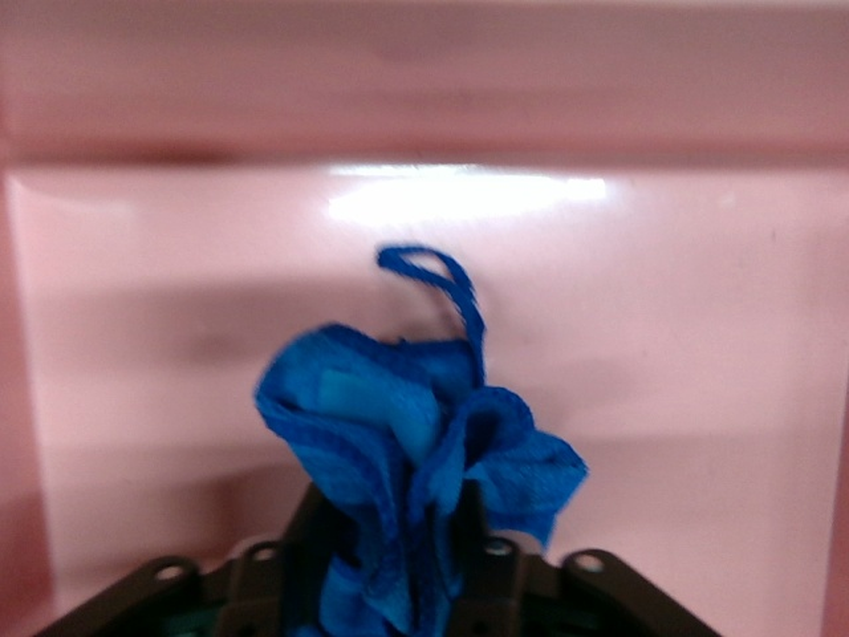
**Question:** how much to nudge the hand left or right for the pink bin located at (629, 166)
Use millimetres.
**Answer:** Probably 78mm right.

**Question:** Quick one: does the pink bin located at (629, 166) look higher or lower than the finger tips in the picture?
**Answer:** The pink bin located at (629, 166) is higher in the picture.

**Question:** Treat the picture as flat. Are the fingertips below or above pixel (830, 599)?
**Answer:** The fingertips appear above pixel (830, 599) in the picture.

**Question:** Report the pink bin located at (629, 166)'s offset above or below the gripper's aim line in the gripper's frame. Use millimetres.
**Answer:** Shift 110mm up.

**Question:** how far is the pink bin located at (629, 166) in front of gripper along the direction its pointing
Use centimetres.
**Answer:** Around 1.8cm to go.

